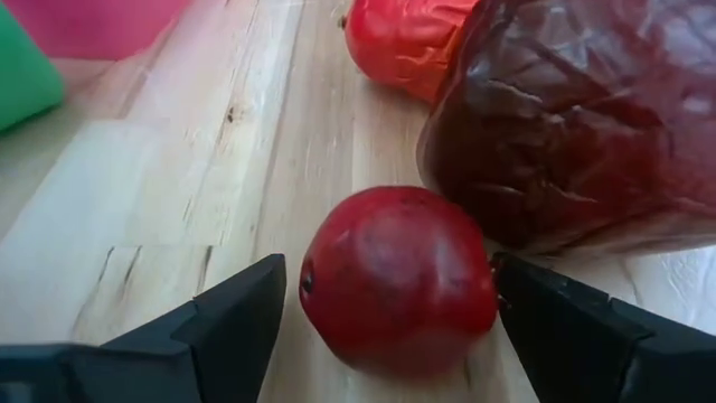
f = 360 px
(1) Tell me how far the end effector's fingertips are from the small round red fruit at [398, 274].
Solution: 3.5 centimeters
